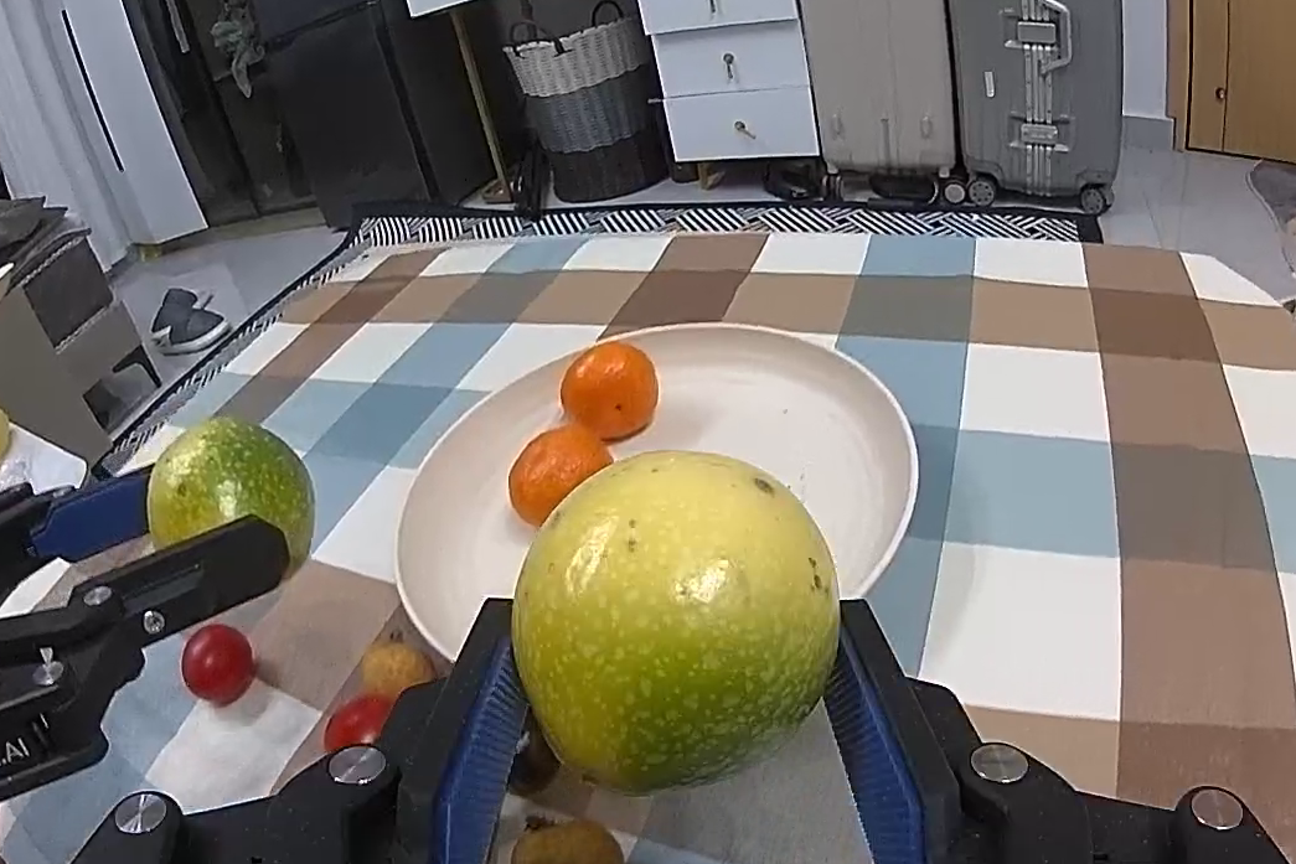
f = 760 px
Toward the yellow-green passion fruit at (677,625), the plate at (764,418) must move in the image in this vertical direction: down.
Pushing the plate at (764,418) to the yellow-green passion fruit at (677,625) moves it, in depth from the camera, closer
